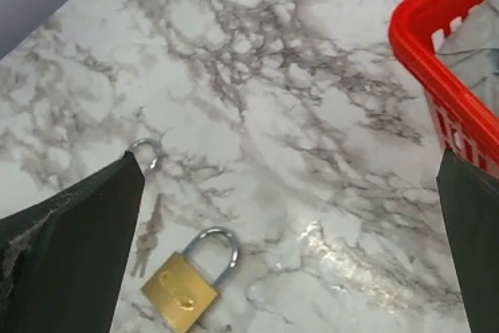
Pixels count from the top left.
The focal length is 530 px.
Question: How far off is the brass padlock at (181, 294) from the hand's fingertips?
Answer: I'd put it at 0.409 meters.

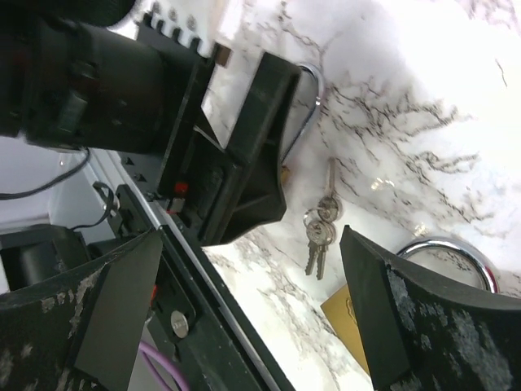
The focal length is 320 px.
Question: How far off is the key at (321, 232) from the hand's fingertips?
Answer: I'd put it at 0.093 meters.

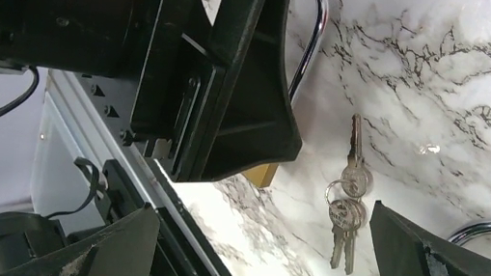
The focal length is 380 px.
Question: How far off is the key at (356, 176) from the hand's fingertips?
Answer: I'd put it at 0.077 meters.

